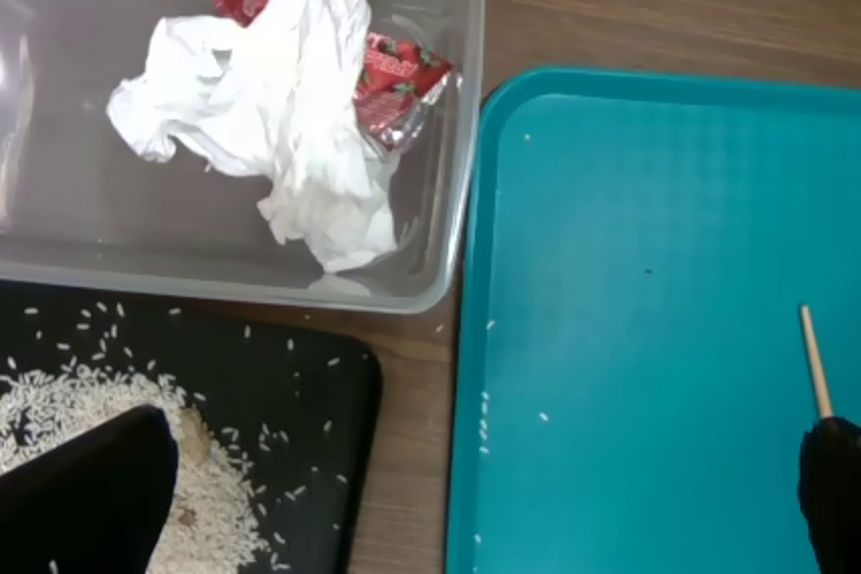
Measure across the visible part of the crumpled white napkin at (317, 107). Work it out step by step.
Actual span ≈ 13.6 cm
Opposite edges: (180, 18), (397, 159)
Span in pixels = √((397 - 180)² + (159 - 18)²) = 259 px
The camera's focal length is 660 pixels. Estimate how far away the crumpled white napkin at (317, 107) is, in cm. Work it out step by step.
Distance from the camera = focal length × actual span / span in pixels = 660 × 13.6 / 259 = 34.7 cm
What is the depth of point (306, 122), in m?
0.341
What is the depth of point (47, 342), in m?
0.369
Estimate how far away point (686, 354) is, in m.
0.395
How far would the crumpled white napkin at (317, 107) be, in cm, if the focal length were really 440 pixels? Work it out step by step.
Distance from the camera = focal length × actual span / span in pixels = 440 × 13.6 / 259 = 23.1 cm
